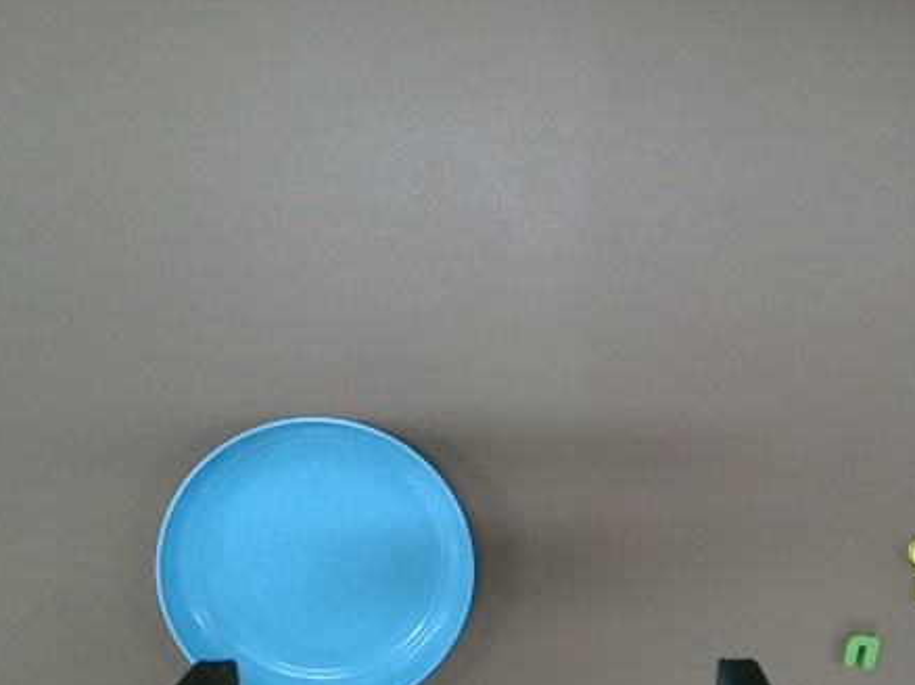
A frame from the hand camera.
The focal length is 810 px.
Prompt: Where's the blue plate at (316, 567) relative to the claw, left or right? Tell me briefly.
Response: It's left for the blue plate at (316, 567).

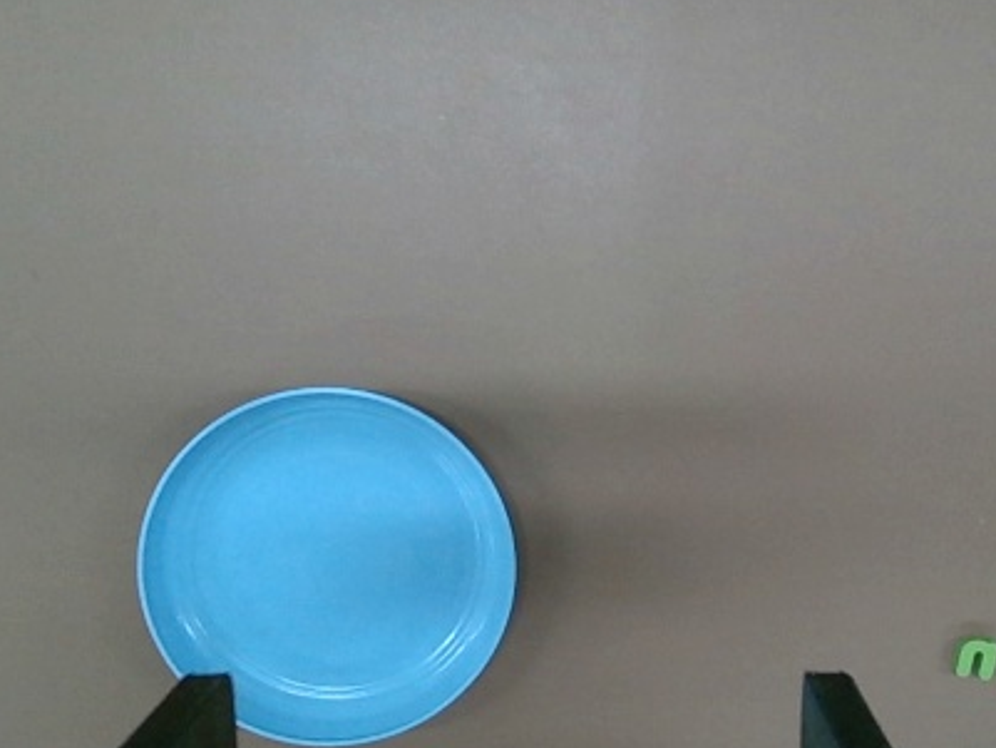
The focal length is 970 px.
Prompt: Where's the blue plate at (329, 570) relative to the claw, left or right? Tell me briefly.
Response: It's left for the blue plate at (329, 570).

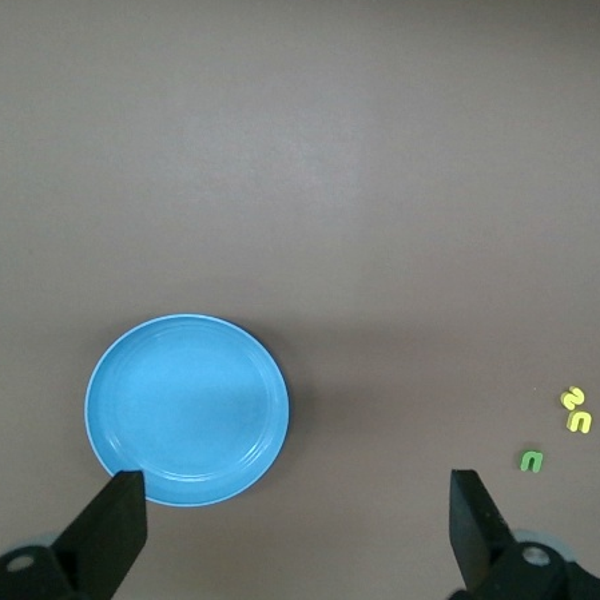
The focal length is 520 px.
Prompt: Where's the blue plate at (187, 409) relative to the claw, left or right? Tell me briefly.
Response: It's left for the blue plate.

